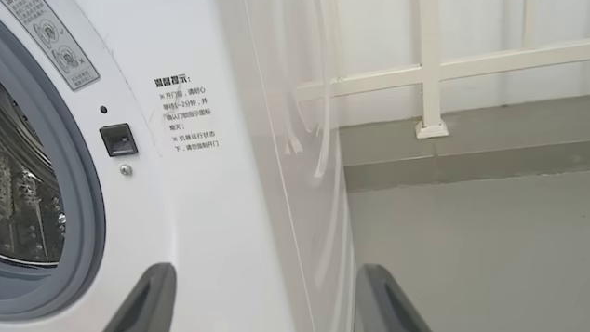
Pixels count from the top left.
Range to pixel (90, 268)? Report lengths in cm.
around 35.7 cm
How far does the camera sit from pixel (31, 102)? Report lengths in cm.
around 28.8 cm
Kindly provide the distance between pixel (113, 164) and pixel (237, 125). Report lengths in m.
around 0.104 m
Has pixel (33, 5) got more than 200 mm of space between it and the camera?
yes
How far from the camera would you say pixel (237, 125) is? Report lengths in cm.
around 26.2 cm
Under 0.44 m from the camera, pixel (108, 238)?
yes
